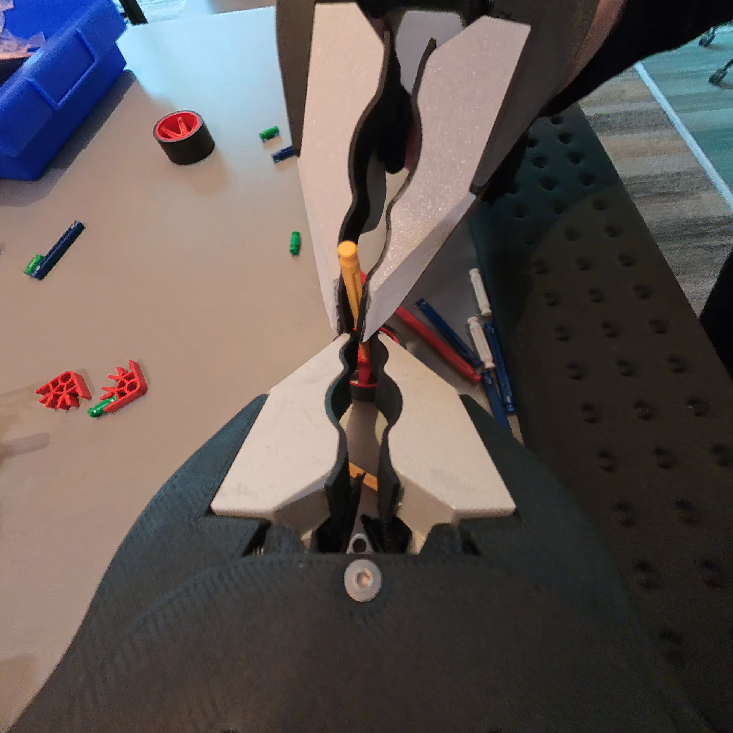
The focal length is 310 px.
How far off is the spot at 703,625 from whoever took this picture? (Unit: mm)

113mm

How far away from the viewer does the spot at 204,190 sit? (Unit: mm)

255mm

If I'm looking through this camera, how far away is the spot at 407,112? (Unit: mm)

118mm

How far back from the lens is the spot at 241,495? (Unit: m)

0.066m

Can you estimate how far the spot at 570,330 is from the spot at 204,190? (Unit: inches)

11.4in

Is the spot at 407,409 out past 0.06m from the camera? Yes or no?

Yes

